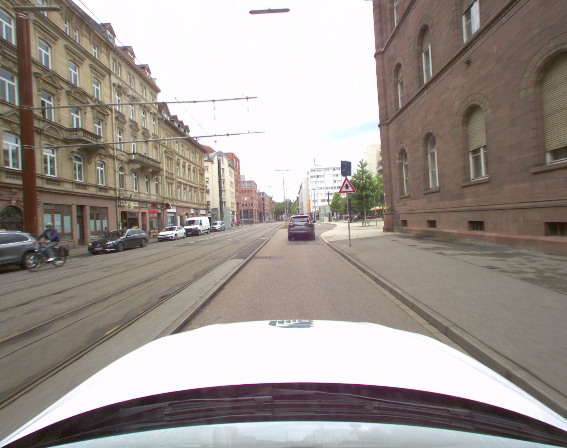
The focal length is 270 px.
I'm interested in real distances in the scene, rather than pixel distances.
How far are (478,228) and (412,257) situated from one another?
14.0 ft

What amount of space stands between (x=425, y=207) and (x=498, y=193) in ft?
16.0

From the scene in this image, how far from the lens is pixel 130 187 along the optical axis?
28904mm

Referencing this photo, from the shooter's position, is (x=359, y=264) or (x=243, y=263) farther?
(x=243, y=263)

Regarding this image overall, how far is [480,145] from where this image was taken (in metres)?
9.94

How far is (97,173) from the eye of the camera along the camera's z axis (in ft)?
79.7

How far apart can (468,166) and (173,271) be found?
449 inches

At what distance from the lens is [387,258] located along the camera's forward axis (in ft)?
27.4

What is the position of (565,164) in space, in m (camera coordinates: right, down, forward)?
(6.90, -1.45, 6.58)

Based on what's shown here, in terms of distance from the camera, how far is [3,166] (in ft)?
52.1

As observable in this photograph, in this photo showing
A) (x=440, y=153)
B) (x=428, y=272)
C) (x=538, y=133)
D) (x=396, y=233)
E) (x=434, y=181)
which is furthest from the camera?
(x=396, y=233)

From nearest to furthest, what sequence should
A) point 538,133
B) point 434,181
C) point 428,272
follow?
point 428,272 → point 538,133 → point 434,181

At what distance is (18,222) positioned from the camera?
665 inches

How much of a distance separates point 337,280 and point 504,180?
6610 millimetres

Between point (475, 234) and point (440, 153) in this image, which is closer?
point (475, 234)

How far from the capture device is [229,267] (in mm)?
8444

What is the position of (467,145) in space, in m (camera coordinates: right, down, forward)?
(7.26, -3.06, 10.61)

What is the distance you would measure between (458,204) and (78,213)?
26.3 m

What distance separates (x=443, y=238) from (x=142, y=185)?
99.9 feet

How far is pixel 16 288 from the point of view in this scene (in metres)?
7.35

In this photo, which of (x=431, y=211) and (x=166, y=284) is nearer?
(x=166, y=284)

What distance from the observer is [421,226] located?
14.1 m

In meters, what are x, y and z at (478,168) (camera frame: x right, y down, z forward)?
(7.71, -2.17, 10.67)
